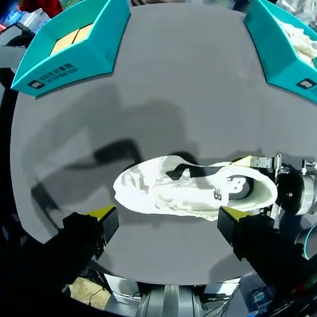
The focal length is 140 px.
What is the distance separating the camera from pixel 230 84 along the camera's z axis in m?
0.263

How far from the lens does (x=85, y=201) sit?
323mm

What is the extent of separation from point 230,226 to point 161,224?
0.815 ft

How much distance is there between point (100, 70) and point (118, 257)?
50.9 cm

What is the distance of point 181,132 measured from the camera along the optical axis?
0.931 feet

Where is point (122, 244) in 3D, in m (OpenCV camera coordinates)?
(-0.104, 0.227, 0.315)

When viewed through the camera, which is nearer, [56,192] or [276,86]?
[276,86]

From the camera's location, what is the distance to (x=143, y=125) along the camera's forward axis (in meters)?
0.294

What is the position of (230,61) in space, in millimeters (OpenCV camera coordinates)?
(174, -249, 258)

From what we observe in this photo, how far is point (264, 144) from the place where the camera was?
258mm

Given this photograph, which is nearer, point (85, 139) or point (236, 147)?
point (236, 147)

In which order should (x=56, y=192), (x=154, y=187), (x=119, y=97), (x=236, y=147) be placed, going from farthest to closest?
(x=56, y=192) → (x=119, y=97) → (x=236, y=147) → (x=154, y=187)

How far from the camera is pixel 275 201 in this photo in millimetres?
180

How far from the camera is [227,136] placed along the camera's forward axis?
0.889ft

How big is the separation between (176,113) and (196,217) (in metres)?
0.234

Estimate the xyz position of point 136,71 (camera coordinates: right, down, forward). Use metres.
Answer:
(-0.058, -0.209, 0.290)

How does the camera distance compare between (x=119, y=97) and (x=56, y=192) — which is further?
(x=56, y=192)

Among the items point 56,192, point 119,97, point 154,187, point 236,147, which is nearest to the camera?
point 154,187

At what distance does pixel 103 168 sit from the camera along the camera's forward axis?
12.21 inches

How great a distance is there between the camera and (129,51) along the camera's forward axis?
290mm

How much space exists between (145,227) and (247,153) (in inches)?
11.47

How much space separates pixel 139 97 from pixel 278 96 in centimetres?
36.6

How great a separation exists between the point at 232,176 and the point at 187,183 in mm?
97
